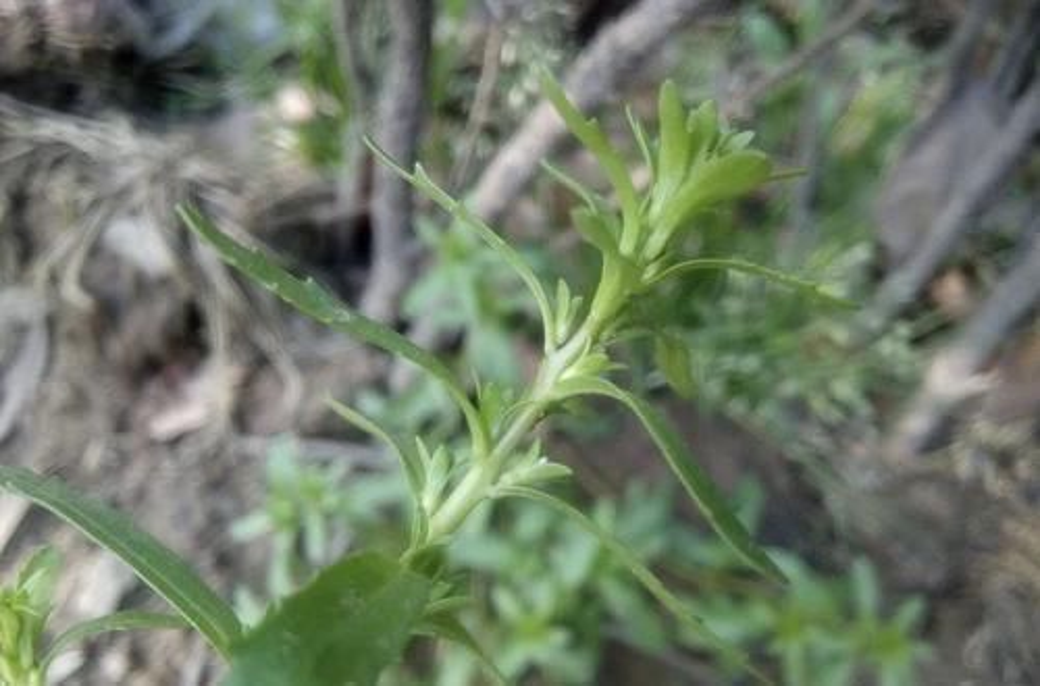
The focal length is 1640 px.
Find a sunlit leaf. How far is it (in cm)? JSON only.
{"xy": [477, 229], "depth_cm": 17.6}
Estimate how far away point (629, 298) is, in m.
0.179
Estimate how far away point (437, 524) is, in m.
0.178
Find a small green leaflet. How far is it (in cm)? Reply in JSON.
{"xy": [331, 310], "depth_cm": 17.1}
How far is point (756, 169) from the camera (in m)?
0.169
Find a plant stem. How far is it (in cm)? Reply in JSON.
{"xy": [508, 439], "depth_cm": 17.9}
